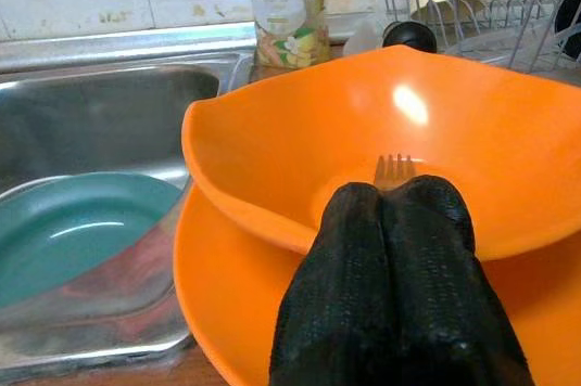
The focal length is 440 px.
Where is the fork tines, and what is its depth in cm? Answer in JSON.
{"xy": [396, 166], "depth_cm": 26.4}
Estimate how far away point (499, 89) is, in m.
0.257
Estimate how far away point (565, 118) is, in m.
0.222
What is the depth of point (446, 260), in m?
0.067
